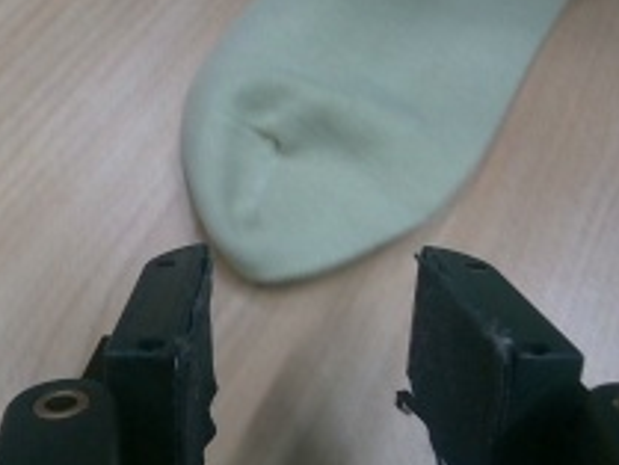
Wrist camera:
Operator: Which of the surface at (48,439) and the surface at (564,303) is at the front, depth-wise?
Robot: the surface at (48,439)
Operator: Depth estimate for the sock @ (368,102), please. (in cm)
Robot: roughly 16.4 cm
Operator: Could you check which is nearer to the camera, the surface at (170,28) or the surface at (587,309)?
Robot: the surface at (587,309)
Operator: Which is closer to the camera if you compare the surface at (407,226) and the surface at (196,439)?
Robot: the surface at (196,439)
